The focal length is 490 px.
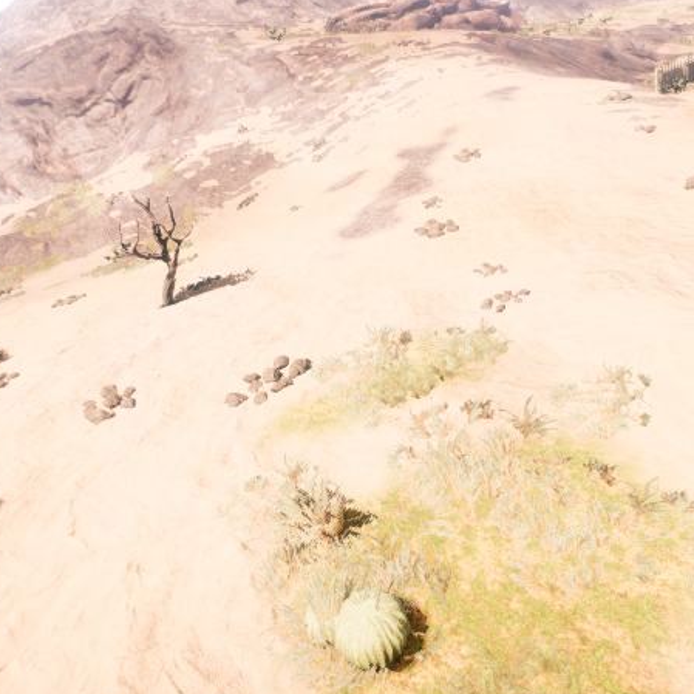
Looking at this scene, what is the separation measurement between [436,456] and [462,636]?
1.04 meters

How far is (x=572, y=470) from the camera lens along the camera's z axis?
9.77 ft

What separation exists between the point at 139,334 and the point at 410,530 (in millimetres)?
6053

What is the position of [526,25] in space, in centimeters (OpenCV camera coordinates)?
(1204, -2176, 3265)

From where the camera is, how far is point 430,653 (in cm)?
220

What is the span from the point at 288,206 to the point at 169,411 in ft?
31.5

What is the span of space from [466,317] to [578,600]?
319 cm

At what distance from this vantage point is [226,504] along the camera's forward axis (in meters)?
3.44

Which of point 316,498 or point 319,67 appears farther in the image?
point 319,67

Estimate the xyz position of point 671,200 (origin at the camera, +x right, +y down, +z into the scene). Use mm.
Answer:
(4422, -2030, 6878)

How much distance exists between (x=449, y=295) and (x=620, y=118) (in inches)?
359

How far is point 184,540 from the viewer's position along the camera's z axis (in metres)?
3.20

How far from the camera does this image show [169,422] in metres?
4.70

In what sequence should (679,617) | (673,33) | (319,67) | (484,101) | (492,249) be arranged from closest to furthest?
(679,617) < (492,249) < (484,101) < (319,67) < (673,33)

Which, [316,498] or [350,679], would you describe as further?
[316,498]

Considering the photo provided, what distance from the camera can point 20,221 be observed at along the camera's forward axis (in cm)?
1812

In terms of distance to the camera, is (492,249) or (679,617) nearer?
(679,617)

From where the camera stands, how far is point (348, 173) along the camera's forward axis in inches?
530

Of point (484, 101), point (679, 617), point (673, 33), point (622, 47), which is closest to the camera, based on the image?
point (679, 617)

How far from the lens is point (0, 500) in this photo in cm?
418

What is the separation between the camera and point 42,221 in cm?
1784

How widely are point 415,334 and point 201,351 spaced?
9.03 ft

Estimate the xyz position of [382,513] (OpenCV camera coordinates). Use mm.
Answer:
(201, 974, 3002)
